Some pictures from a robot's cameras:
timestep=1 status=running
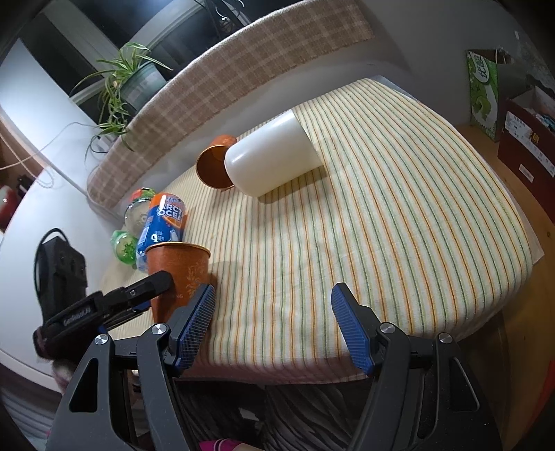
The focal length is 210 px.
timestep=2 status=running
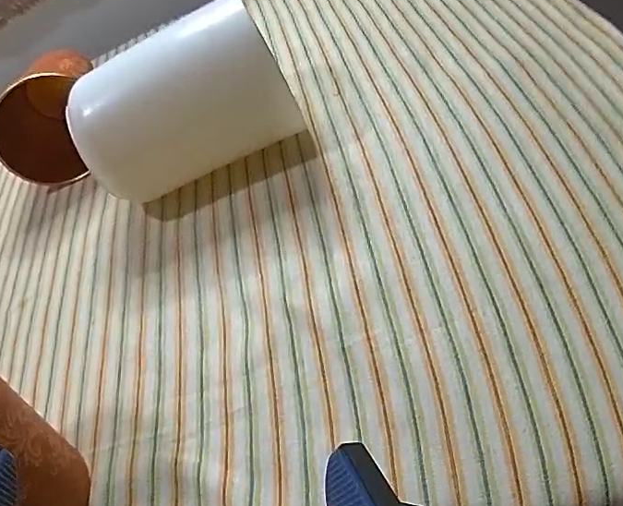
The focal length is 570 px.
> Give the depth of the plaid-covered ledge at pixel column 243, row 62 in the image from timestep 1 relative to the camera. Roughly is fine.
12 in.
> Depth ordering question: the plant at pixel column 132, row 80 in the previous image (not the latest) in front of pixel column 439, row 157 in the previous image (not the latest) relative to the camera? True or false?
false
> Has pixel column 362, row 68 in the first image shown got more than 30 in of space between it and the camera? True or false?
false
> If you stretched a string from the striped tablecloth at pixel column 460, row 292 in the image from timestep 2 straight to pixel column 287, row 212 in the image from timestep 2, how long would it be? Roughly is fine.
My estimate is 3 in.
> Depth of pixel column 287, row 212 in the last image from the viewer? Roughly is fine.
9 in from the camera.
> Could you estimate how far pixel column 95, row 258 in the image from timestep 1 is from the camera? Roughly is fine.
20 in.
